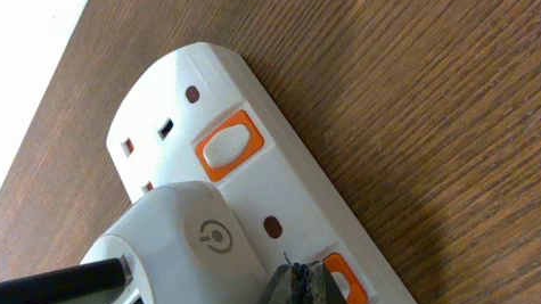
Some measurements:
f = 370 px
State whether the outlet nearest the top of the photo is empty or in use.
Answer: The outlet nearest the top is empty.
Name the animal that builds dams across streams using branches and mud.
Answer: The beaver
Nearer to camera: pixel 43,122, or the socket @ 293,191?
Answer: The socket @ 293,191.
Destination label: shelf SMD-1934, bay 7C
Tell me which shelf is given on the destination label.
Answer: The shelf on the label is SMD-1934.
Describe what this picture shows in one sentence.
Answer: A white power strip with orange-framed switches lies on a brown wood-grain surface, with a rounded white plug on it and a black cable at the lower left.
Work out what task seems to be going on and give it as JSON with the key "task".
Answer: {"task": "plugging in or unplugging a white plug at a power strip"}
